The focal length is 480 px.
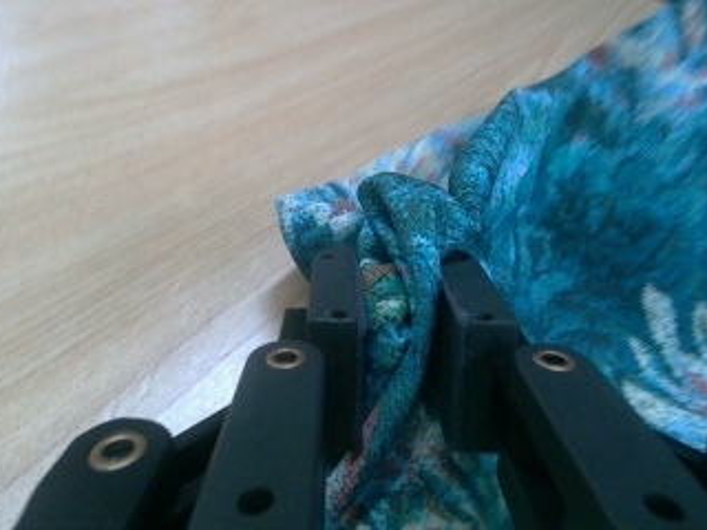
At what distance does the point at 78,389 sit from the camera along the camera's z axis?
108mm

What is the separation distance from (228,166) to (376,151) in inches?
2.11

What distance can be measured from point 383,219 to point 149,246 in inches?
2.79

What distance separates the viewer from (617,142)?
128mm

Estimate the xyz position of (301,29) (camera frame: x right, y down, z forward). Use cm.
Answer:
(-2.4, -10.7, 21.5)

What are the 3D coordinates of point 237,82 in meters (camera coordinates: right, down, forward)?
(-0.045, -0.071, 0.184)

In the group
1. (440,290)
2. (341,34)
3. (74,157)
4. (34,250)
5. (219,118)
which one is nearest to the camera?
(440,290)

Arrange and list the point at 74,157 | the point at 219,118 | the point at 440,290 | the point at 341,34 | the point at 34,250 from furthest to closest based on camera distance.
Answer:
the point at 341,34, the point at 219,118, the point at 74,157, the point at 34,250, the point at 440,290

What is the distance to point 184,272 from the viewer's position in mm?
131

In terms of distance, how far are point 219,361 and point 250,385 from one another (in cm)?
5.7

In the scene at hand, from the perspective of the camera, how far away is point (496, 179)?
114 millimetres

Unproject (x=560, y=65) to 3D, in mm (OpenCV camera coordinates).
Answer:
(102, -99, 237)

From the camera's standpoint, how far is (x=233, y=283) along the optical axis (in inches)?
5.20

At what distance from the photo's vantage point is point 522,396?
67 millimetres

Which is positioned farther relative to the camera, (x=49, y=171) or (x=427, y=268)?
(x=49, y=171)

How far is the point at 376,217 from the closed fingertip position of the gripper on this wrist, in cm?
1.9

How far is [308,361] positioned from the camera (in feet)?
0.23

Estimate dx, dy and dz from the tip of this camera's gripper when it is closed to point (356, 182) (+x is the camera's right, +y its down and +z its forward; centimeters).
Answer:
(-0.7, -3.4, 4.9)

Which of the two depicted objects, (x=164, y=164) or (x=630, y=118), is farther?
(x=164, y=164)

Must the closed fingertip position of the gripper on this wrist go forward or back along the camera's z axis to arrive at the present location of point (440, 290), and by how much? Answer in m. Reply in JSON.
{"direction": "back", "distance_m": 0.022}

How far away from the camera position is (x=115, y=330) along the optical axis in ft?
0.39

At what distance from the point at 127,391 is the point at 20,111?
0.11 m

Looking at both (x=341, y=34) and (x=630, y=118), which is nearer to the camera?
(x=630, y=118)

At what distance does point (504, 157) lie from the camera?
0.12 m

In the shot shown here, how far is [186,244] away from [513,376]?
0.10 metres

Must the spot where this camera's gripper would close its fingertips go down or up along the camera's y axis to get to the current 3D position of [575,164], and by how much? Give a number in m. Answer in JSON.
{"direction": "up", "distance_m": 0.034}

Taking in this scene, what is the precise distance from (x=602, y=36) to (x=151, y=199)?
25.7 centimetres
